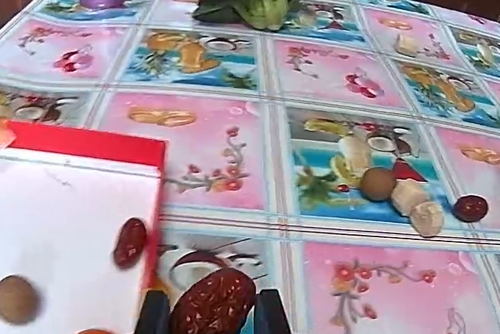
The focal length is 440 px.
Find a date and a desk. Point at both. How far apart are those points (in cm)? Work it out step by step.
Date: at (132, 242), depth ≈ 22.8 cm
Desk: at (356, 295), depth ≈ 23.0 cm
Gap in the image plane ≈ 12.7 cm
Depth gap = 23.0 − 22.8 = 0.2 cm
Straight-line distance = √(gap in the image plane² + depth gap²) = √(12.7² + 0.2²) = 12.7 cm
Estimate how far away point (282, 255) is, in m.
0.248
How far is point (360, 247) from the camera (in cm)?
25.7
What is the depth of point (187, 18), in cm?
50.1
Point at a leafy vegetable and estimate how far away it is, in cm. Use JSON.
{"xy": [250, 0], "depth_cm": 46.9}
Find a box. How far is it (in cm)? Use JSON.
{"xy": [86, 146], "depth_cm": 27.4}
